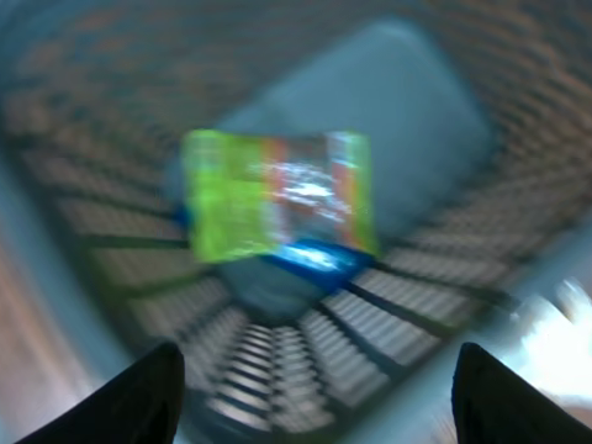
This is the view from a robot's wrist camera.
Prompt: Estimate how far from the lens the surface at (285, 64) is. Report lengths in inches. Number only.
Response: 17.4

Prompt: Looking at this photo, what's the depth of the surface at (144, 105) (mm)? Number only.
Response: 347

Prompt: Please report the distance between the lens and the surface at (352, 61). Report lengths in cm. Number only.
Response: 47.6

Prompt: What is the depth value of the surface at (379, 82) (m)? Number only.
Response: 0.474

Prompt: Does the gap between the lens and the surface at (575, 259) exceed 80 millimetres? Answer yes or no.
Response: Yes

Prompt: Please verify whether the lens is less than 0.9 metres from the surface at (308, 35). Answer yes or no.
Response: Yes

